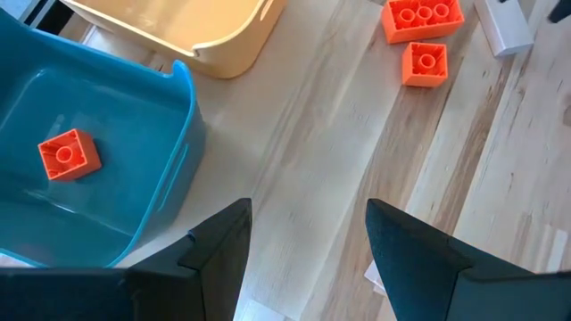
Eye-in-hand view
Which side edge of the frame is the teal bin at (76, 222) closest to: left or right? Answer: Left.
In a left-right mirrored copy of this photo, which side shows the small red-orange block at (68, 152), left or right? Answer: Right.
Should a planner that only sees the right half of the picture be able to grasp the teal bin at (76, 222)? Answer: No.
